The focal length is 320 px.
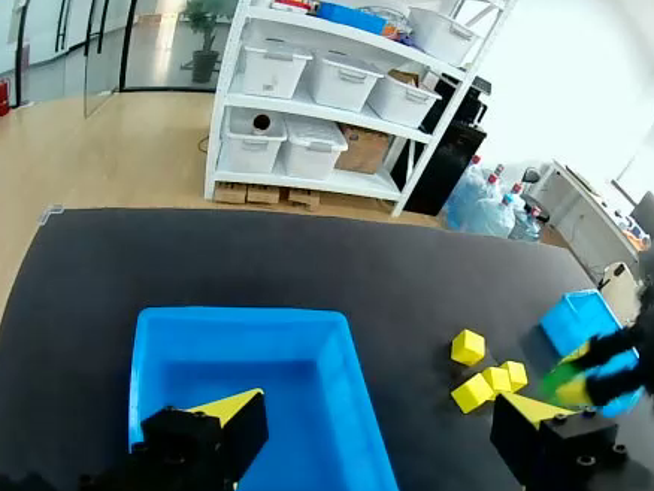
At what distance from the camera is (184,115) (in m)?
2.13

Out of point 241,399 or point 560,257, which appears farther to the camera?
point 560,257

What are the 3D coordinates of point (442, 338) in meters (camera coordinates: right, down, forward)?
(0.142, 0.114, 0.359)

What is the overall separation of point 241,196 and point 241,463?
62.10 inches

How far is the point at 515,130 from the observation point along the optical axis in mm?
2096

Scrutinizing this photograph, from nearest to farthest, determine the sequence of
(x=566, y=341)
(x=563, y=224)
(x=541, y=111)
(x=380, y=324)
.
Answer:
(x=380, y=324), (x=566, y=341), (x=541, y=111), (x=563, y=224)

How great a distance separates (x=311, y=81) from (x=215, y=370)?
1454 millimetres

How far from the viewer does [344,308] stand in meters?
0.35

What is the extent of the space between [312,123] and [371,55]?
1.769 ft

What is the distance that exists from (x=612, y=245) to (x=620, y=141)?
1.27m

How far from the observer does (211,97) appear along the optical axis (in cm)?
248.4

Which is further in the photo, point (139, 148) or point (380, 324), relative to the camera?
point (139, 148)

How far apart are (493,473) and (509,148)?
8.564 ft

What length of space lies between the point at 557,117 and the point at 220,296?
2.90 meters

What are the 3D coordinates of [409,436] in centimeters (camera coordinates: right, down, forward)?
(7.5, 18.3, 25.4)

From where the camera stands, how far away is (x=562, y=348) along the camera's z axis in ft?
1.26

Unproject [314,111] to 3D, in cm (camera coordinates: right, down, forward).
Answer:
(-7.4, -60.7, 133.3)

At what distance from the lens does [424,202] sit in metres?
1.92

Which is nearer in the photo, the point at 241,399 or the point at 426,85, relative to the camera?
the point at 241,399

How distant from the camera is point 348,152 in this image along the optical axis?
1699 mm

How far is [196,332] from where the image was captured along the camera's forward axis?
9.03 inches

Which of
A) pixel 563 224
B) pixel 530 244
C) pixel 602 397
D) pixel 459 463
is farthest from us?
pixel 563 224

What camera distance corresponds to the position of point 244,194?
1.56m
